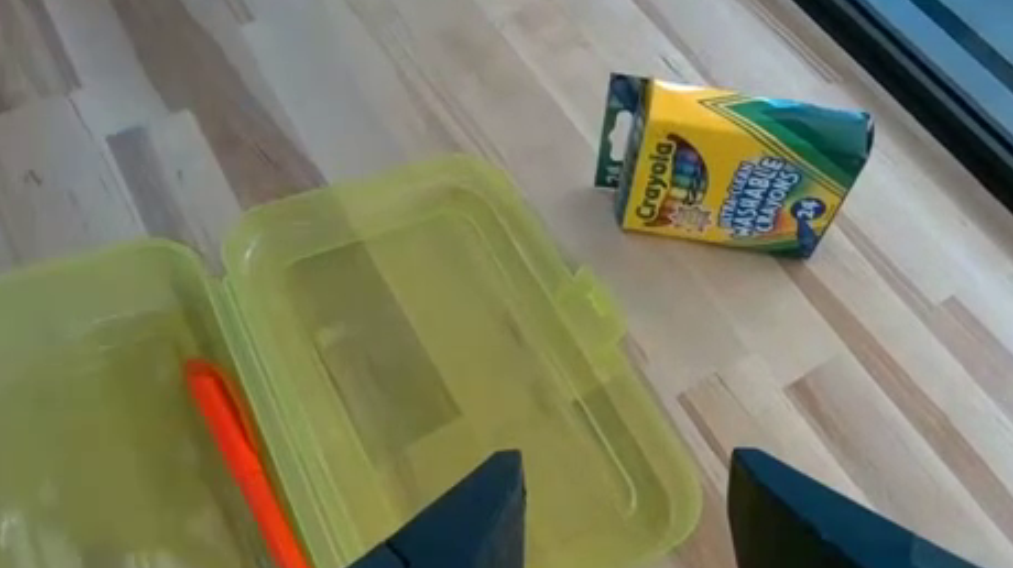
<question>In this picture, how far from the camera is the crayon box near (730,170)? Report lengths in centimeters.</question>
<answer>32.2 centimeters</answer>
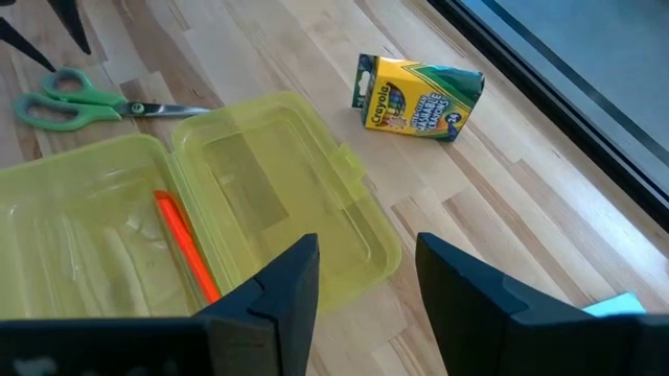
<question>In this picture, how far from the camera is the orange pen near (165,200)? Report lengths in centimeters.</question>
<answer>31.1 centimeters</answer>
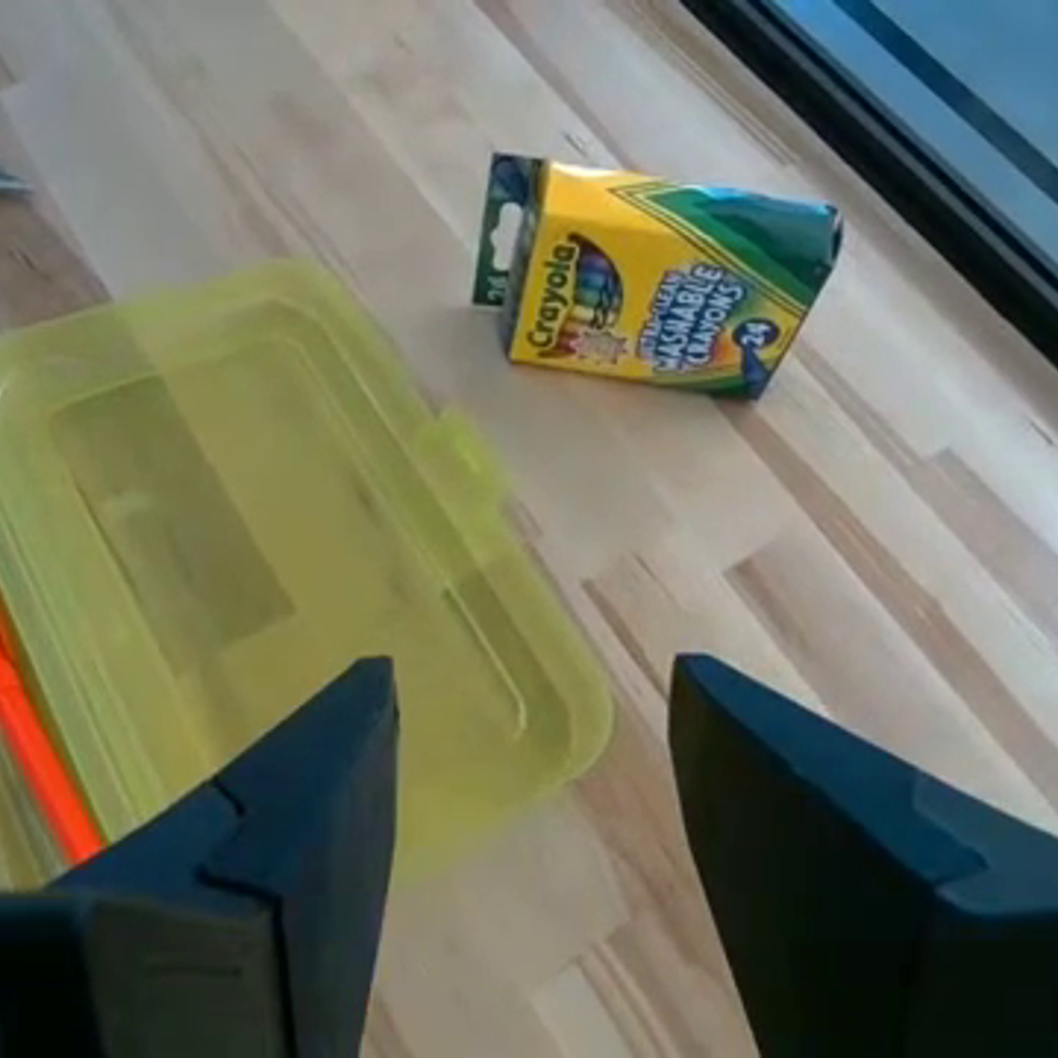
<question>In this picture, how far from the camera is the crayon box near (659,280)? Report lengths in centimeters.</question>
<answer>32.2 centimeters</answer>
